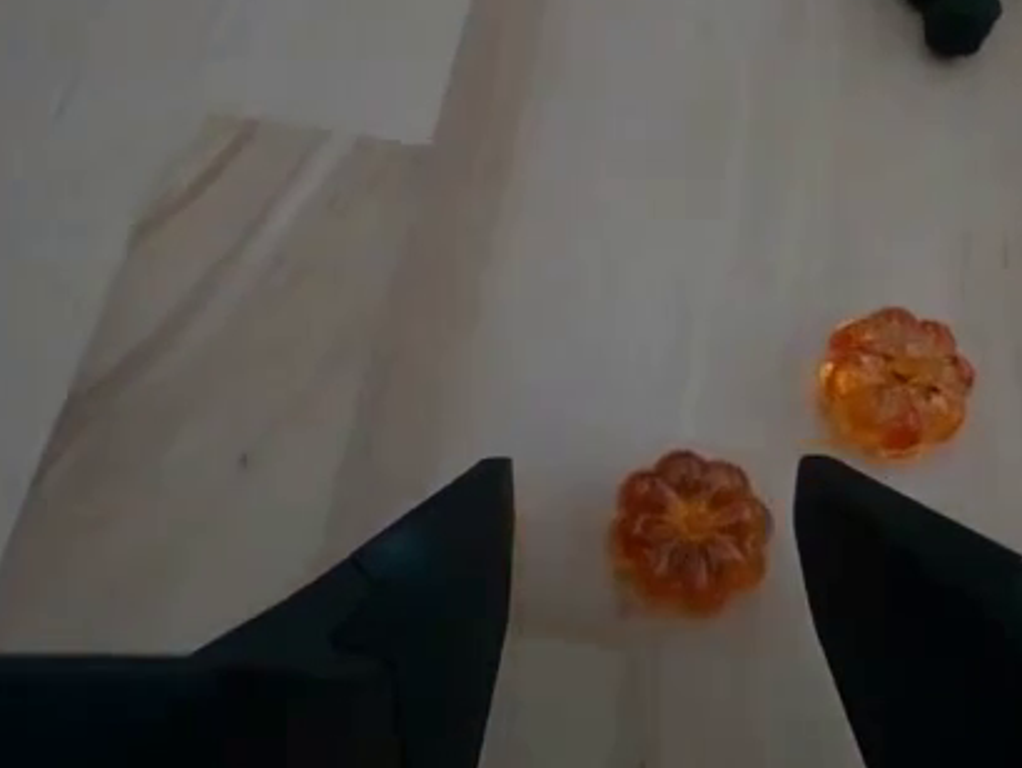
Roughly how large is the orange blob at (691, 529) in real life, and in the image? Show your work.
Actual span ≈ 2.3 cm
Endpoints: (675, 612), (706, 458)
Span in the image = √((706 - 675)² + (612 - 458)²) = 157 px
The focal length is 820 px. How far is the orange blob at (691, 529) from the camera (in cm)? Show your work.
Depth = focal length × actual span / span in the image = 820 × 2.3 / 157 = 12.0 cm
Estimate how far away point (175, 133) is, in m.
0.15
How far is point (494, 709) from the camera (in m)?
0.11
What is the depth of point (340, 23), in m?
0.16
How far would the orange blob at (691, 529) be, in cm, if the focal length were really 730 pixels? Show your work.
Depth = focal length × actual span / span in the image = 730 × 2.3 / 157 = 10.7 cm
